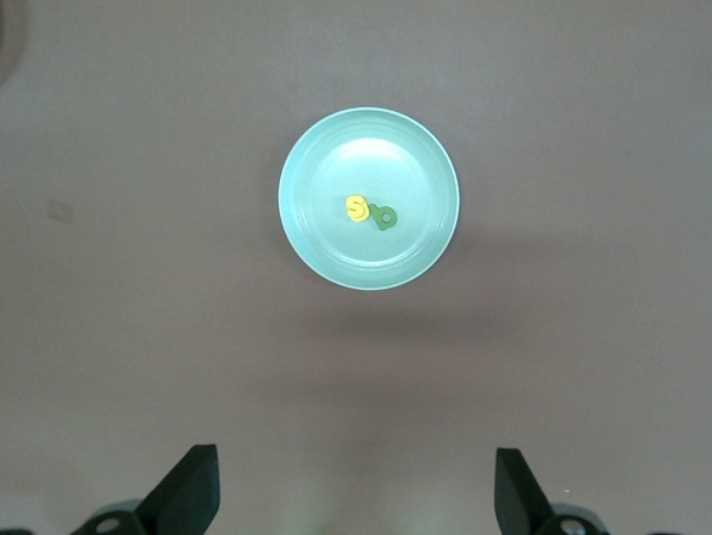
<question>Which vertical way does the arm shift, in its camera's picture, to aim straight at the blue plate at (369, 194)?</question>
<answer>Up, in the camera frame.</answer>
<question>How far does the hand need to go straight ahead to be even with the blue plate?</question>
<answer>About 38.8 centimetres, forward only.</answer>
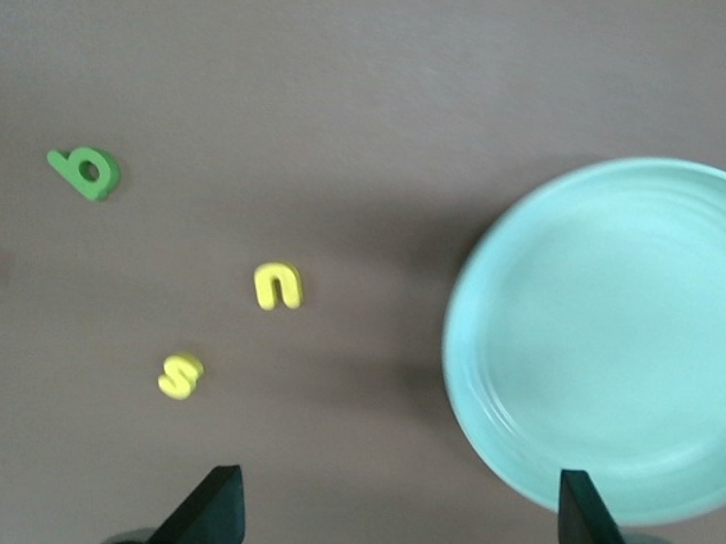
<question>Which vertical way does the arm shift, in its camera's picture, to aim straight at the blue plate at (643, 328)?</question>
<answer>Up, in the camera frame.</answer>
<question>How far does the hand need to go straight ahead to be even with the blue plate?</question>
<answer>About 13.3 centimetres, forward only.</answer>
